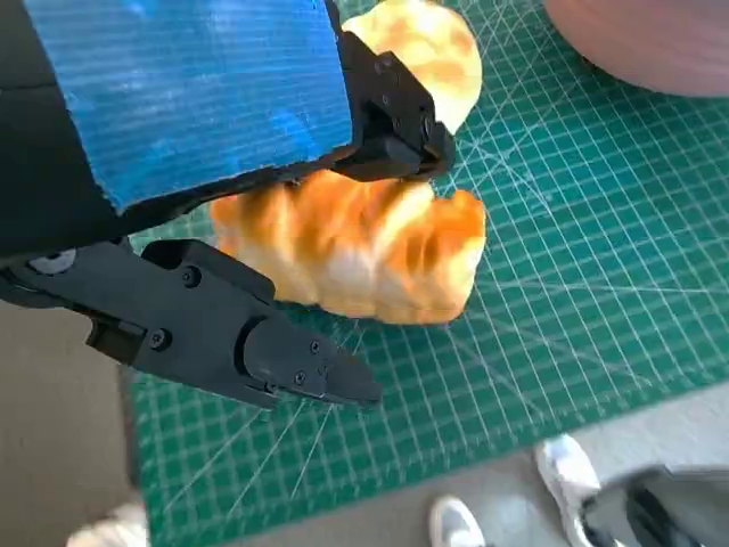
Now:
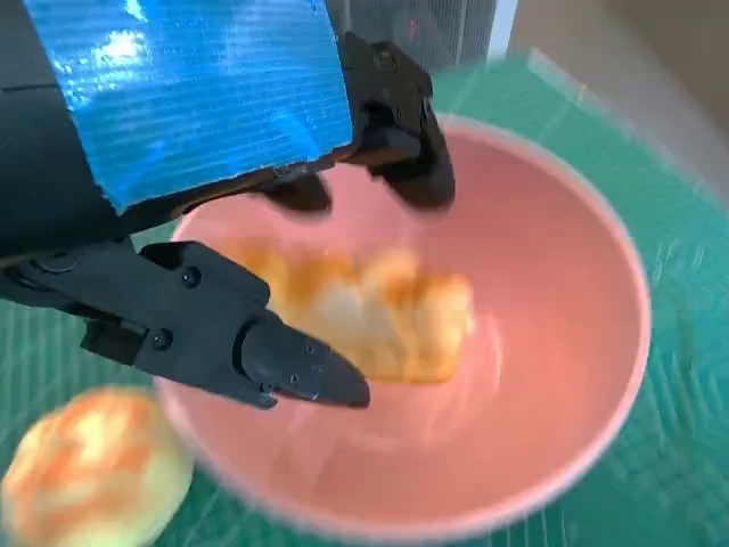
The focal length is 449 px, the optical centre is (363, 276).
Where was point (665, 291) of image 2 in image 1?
out of view
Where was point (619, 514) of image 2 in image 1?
out of view
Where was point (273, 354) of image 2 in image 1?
on the gripper
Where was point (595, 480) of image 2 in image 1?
out of view
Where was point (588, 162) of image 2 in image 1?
out of view
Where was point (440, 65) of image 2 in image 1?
out of view
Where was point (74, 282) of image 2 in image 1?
on the gripper
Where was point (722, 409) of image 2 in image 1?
out of view
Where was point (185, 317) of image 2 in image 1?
on the gripper
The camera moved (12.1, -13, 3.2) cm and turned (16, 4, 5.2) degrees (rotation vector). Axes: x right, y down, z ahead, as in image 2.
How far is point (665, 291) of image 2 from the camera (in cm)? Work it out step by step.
Match in image 1: out of view, so can't triangulate
Depth: about 28.1 cm
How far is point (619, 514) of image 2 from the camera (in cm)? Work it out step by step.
Match in image 1: out of view, so can't triangulate
Depth: about 21.3 cm
